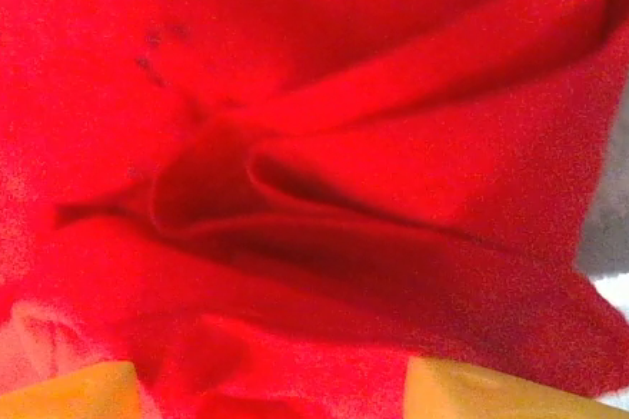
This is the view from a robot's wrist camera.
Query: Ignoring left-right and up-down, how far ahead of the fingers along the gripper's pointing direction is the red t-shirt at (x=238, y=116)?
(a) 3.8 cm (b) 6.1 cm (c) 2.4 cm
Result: c
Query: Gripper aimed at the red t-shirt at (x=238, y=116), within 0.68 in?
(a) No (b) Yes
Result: a
